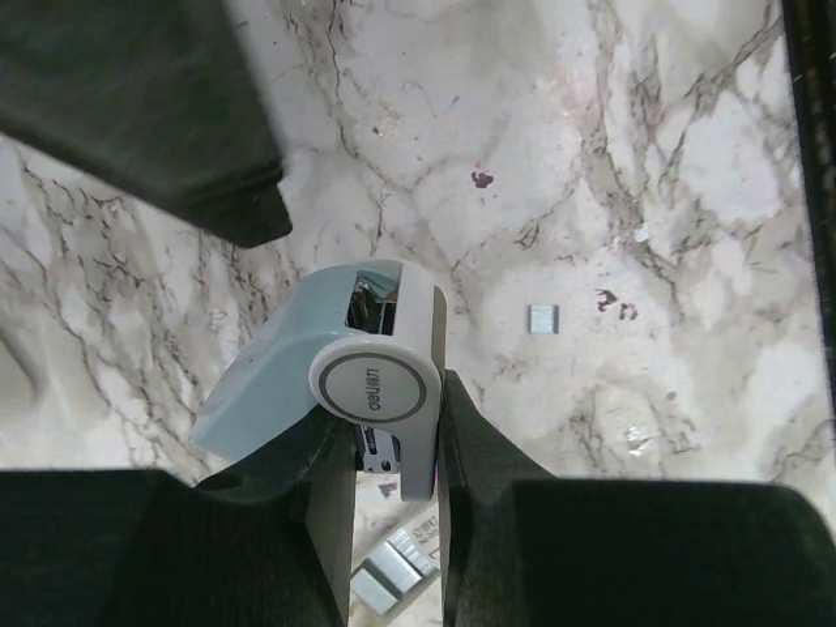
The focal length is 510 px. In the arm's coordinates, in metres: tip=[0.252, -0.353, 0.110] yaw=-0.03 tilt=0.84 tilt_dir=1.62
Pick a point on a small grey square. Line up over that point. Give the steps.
Small grey square: pixel (544, 316)
Where the gripper would land: (399, 384)
Error right in the picture ≈ 0.055 m
Error up in the picture ≈ 0.017 m
Picture right, in the arm's axes = (cos(yaw), sin(yaw)) = (cos(-0.03), sin(-0.03)) = (1.000, -0.030)
Picture up, in the arm's axes = (-sin(yaw), cos(yaw)) = (0.030, 1.000)
Move = error right · picture right + error up · picture up = 0.055 · (1.000, -0.030) + 0.017 · (0.030, 1.000) = (0.056, 0.015) m
Target = tip + move = (0.252, -0.353) + (0.056, 0.015) = (0.308, -0.338) m
Length of the move = √(0.056² + 0.015²) = 0.058 m
Lined up already (within 0.02 m)? 0.058 ≥ 0.02, so no
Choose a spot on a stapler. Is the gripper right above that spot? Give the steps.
Stapler: pixel (353, 342)
Where the gripper would land: (399, 384)
Error right in the picture ≈ -0.001 m
Error up in the picture ≈ 0.017 m
Picture right, in the arm's axes = (cos(yaw), sin(yaw)) = (cos(-0.03), sin(-0.03)) = (1.000, -0.030)
Picture up, in the arm's axes = (-sin(yaw), cos(yaw)) = (0.030, 1.000)
Move = error right · picture right + error up · picture up = -0.001 · (1.000, -0.030) + 0.017 · (0.030, 1.000) = (0.000, 0.017) m
Target = tip + move = (0.252, -0.353) + (0.000, 0.017) = (0.252, -0.336) m
Length of the move = √(0.000² + 0.017²) = 0.017 m
Lined up (within 0.02 m)? 0.017 < 0.02, so yes
